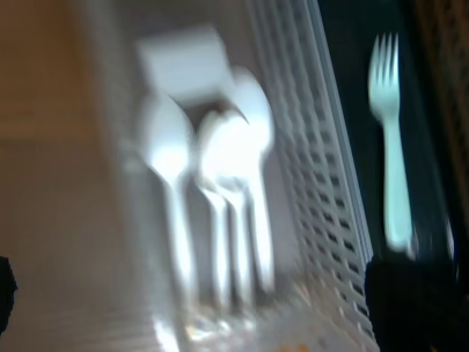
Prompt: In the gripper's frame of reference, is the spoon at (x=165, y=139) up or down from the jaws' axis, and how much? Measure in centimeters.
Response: The up/down offset of the spoon at (x=165, y=139) from the tool axis, in gripper coordinates, is 5.4 cm down.

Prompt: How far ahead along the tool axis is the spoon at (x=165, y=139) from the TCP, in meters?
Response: About 0.195 m.

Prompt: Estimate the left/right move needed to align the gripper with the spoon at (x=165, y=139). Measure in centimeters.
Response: 1.5 cm left to line up with the spoon at (x=165, y=139).

